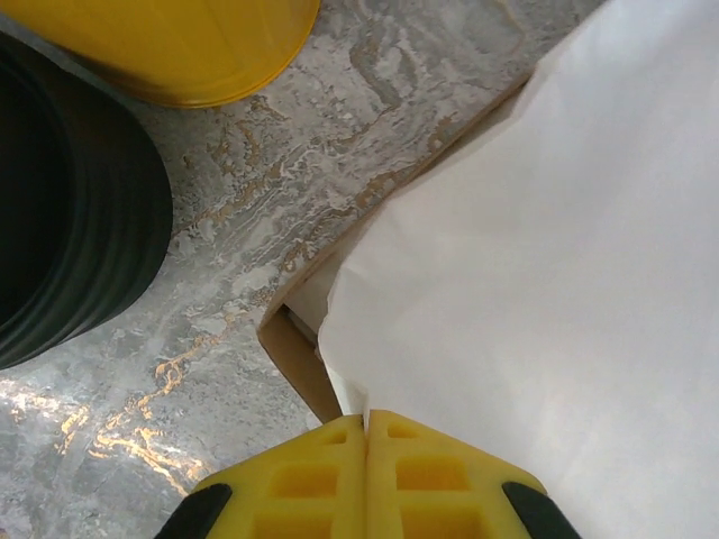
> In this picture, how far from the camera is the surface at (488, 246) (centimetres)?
The depth is 15.3 centimeters.
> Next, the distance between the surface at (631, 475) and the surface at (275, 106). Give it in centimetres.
About 19.1 centimeters apart.
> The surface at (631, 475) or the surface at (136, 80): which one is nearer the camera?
The surface at (136, 80), by the look of it.
